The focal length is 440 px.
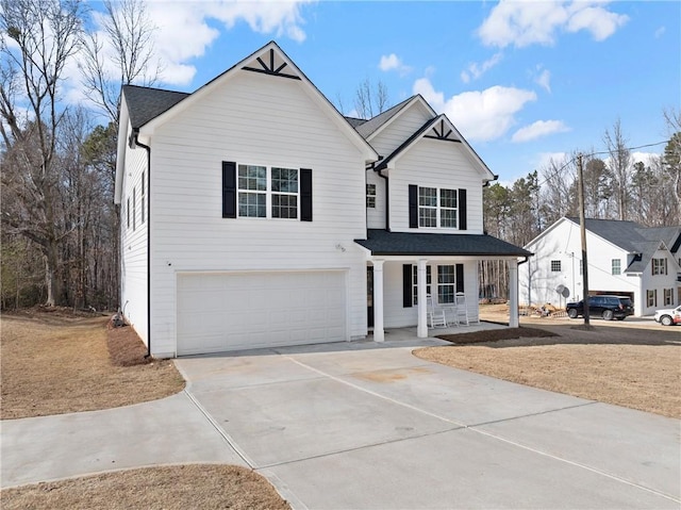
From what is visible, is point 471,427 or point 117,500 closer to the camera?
point 117,500

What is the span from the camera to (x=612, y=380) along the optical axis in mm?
8617

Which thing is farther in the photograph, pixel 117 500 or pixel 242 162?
pixel 242 162

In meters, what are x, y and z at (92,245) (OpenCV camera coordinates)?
(-17.85, -0.69, 31.45)

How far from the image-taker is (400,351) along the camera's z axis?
1173 cm

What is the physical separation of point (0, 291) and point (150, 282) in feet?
48.0

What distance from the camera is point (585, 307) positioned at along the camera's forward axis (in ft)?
67.2

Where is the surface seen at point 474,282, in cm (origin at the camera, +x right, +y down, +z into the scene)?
(524, 109, 1717)

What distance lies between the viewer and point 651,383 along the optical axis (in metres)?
8.41

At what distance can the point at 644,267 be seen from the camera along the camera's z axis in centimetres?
3167

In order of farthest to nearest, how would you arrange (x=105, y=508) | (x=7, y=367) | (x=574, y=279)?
(x=574, y=279)
(x=7, y=367)
(x=105, y=508)

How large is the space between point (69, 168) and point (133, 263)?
18.3 metres

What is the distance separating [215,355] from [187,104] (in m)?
6.48

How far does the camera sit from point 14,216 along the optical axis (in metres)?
22.7

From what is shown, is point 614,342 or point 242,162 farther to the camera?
point 614,342

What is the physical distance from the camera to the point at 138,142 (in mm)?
10836

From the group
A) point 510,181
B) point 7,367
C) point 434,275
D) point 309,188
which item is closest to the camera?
point 7,367

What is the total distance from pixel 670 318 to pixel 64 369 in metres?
30.6

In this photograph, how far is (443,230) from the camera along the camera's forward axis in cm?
1625

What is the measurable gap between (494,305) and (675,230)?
1479 centimetres

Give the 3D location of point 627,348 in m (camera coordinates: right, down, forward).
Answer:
(8.46, 2.76, 12.91)

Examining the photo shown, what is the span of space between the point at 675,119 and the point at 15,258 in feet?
153

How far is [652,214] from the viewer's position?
43938mm
